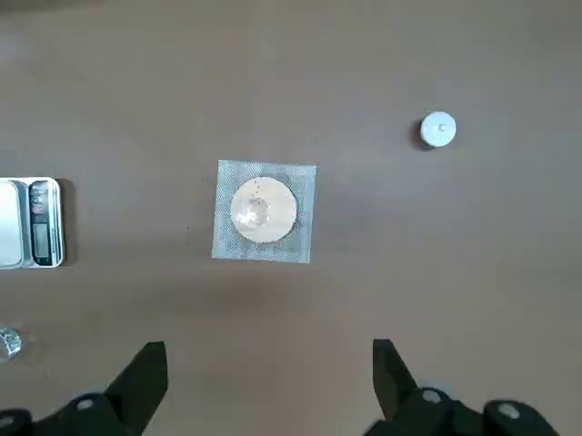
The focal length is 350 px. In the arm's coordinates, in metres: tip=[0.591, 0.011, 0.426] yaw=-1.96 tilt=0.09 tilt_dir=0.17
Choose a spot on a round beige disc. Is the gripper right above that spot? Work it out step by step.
Round beige disc: pixel (264, 206)
Where the gripper would land: (297, 252)
Offset right in the picture ~ -0.040 m
Offset up in the picture ~ 0.059 m
Picture right, in the arm's axes = (cos(yaw), sin(yaw)) = (cos(-1.96), sin(-1.96)) = (-0.379, -0.925)
Picture up, in the arm's axes = (-sin(yaw), cos(yaw)) = (0.925, -0.379)
Move = offset right * picture right + offset up * picture up = -0.040 * (-0.379, -0.925) + 0.059 * (0.925, -0.379) = (0.070, 0.015) m
New position = tip + move = (0.591, 0.011) + (0.070, 0.015) = (0.661, 0.026) m
Distance to move = sqrt(0.070**2 + 0.015**2) = 0.072 m
Lined up (within 0.02 m)? 0.072 >= 0.02, so no
